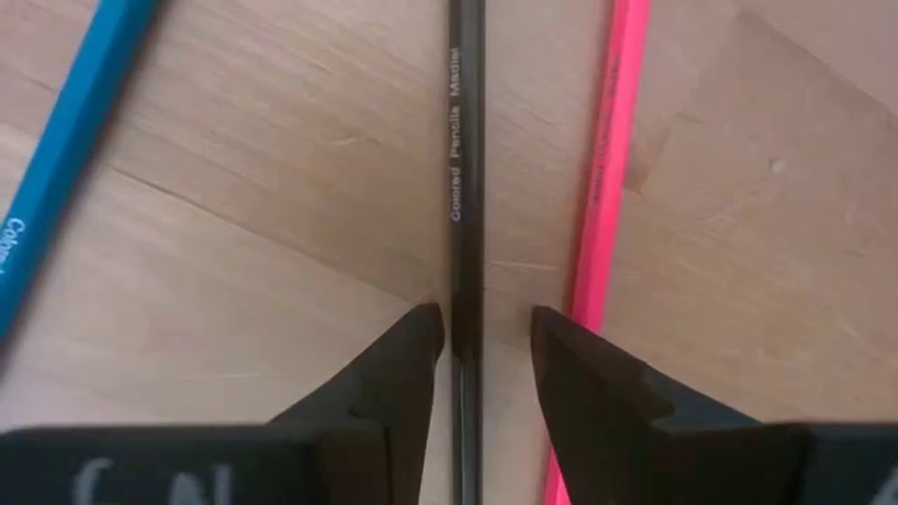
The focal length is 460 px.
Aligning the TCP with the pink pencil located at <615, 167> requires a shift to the right.
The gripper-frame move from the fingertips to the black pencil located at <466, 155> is 0.7 centimetres to the left, 4.2 centimetres up and 0.3 centimetres back.
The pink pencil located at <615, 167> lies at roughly 9.6 centimetres from the camera.
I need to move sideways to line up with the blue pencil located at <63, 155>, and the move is 8.0 centimetres to the left.
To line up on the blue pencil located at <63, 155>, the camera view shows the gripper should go up.
